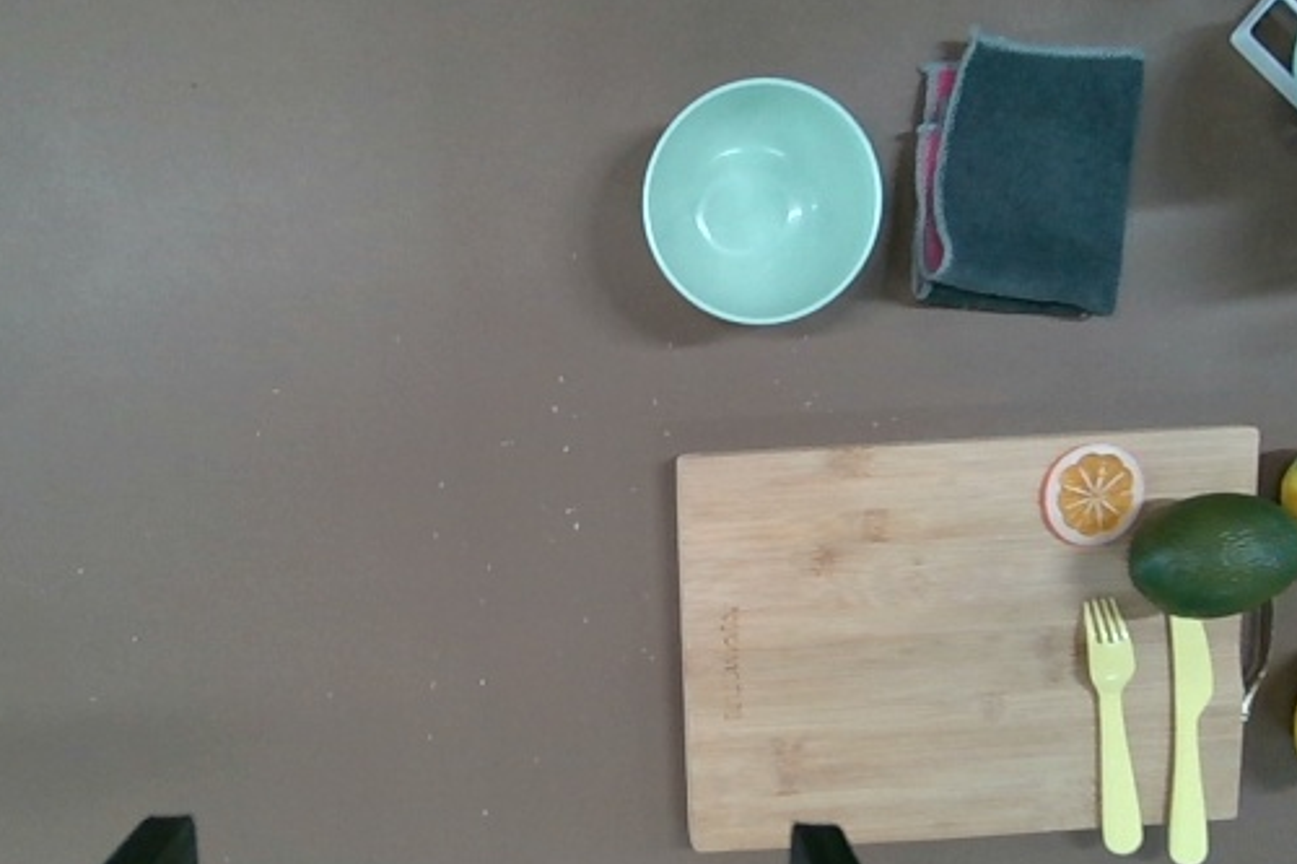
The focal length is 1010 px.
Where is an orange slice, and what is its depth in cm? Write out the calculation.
Pixel: (1095, 483)
Edge pixels: (1041, 494), (1142, 494)
Apparent span = 1142 - 1041 = 101 px
Real span ~ 5.7 cm
Distance from the camera = focal length * real span / apparent span = 1010 * 5.7 / 101 = 57.0 cm
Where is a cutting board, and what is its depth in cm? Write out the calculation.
Pixel: (888, 686)
Edge pixels: (962, 443), (984, 834)
Apparent span = sqrt((984 - 962)**2 + (834 - 443)**2) = 392 px
Real span ~ 23.6 cm
Distance from the camera = focal length * real span / apparent span = 1010 * 23.6 / 392 = 60.8 cm
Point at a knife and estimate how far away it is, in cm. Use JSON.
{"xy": [1194, 670], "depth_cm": 57.6}
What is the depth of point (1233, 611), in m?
0.53
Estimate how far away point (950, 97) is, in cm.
52.6
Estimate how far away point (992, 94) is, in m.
0.53
